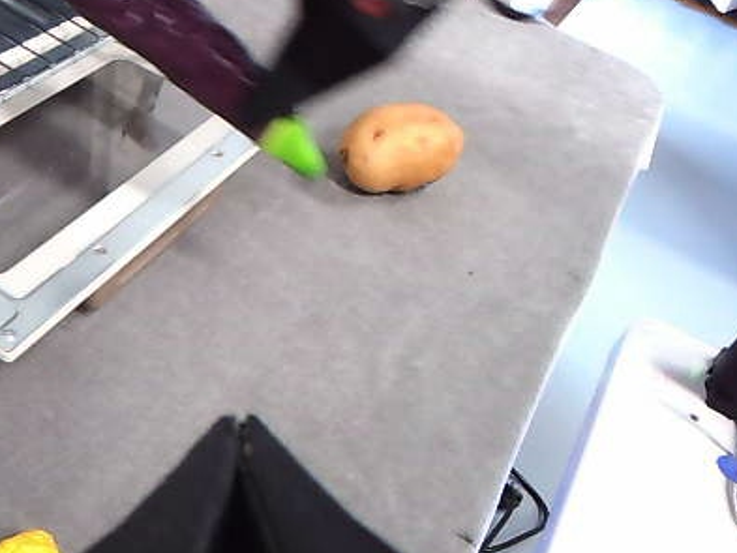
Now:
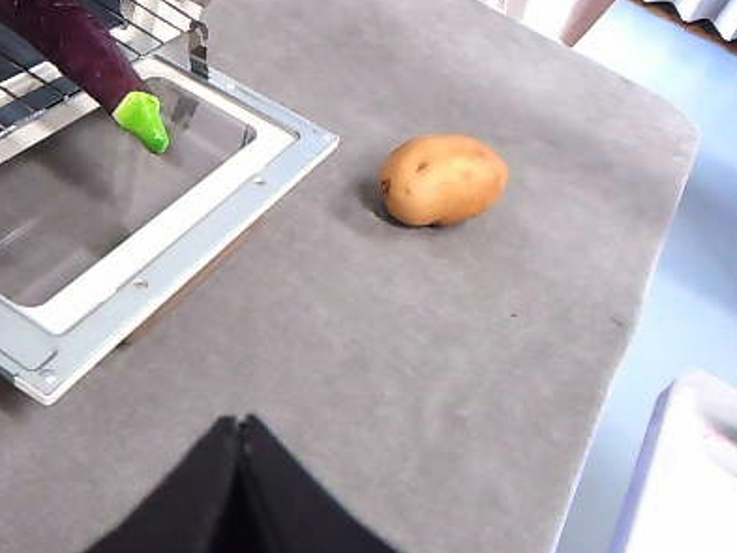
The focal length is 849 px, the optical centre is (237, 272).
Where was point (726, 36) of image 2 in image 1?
[721, 8]
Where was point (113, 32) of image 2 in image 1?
[76, 19]
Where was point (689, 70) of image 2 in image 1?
[685, 43]
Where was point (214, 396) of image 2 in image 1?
[176, 355]
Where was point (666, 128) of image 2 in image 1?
[630, 92]
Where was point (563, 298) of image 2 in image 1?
[520, 256]
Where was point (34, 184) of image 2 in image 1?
[4, 165]
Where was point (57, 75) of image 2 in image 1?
[22, 62]
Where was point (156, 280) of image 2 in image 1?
[115, 247]
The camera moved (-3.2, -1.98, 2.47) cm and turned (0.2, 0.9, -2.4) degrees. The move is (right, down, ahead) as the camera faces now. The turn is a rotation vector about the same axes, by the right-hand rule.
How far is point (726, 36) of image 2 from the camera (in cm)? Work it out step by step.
Match in image 1: (721, 8)
Lens distortion: small
Without the rotation = (721, 8) rotated by (-0.2, -0.9, 2.4) degrees = (713, 34)
Parallax in x = 713 - 726 = -13 px
Pixels from centre = 713 - 237 = 476 px
Depth = (focal length * move right - pixels from centre * move ahead) / parallax = (849 * (-3.2) - 476 * 2.47) / (-13) = (-2716.8 - 1175.72) / (-13) = -3892.52 / (-13) = 299.4 cm
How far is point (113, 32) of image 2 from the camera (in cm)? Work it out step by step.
Match in image 1: (76, 19)
Lens distortion: small
Without the rotation = (76, 19) rotated by (-0.2, -0.9, 2.4) degrees = (73, 15)
Parallax in x = 73 - 113 = -40 px
Pixels from centre = 73 - 237 = -164 px
Depth = (focal length * move right - pixels from centre * move ahead) / parallax = (849 * (-3.2) - (-164) * 2.47) / (-40) = (-2716.8 - (-405.08)) / (-40) = -2311.72 / (-40) = 57.8 cm
